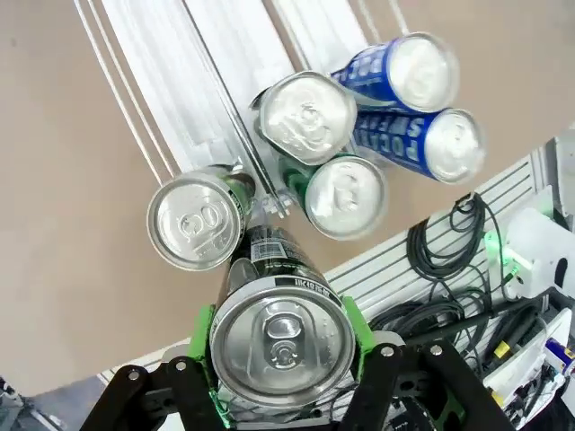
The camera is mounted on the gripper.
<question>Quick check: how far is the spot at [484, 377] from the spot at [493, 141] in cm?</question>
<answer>About 65.7 cm.</answer>
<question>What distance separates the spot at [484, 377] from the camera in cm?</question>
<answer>Looks like 66.9 cm.</answer>
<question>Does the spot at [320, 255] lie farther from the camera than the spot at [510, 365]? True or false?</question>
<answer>False.</answer>
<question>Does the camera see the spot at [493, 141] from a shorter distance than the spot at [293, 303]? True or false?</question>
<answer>False.</answer>
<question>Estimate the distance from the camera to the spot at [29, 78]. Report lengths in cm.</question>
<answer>24.2 cm.</answer>
